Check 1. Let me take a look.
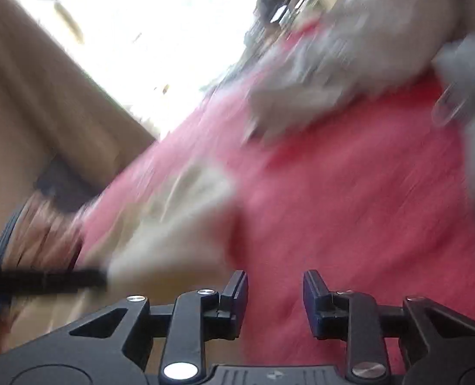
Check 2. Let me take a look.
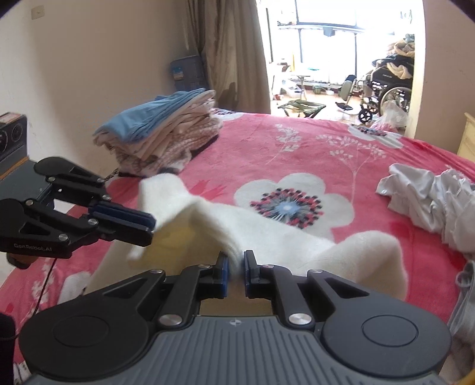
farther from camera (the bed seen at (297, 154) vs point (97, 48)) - Point (97, 48).
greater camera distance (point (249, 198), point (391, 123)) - Point (391, 123).
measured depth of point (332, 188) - 16.4 inches.
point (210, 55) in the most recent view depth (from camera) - 50.5 inches.
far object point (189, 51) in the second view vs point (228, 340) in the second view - Point (189, 51) in the second view.
